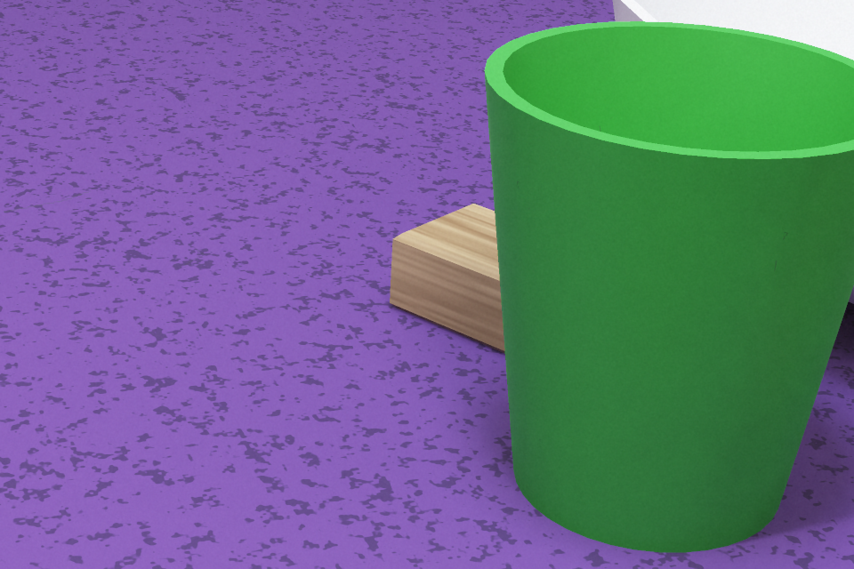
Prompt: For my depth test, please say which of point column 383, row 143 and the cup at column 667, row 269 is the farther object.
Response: point column 383, row 143

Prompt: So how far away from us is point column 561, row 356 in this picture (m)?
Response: 0.282

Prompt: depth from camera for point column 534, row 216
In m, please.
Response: 0.274

